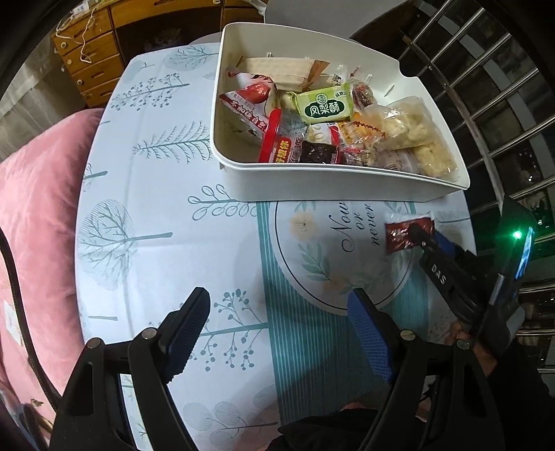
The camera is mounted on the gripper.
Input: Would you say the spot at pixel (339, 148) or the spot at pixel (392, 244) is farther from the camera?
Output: The spot at pixel (392, 244).
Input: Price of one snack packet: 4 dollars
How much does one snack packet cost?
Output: One snack packet costs 4 dollars.
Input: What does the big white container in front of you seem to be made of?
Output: It seems to be made of smooth plastic.
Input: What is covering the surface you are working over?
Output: It is covered with a pale cloth printed with leaves and plants, with a teal striped section.
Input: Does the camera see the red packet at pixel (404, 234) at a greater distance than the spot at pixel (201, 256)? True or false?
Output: True.
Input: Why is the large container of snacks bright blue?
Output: The large container isn't blue; it is white.
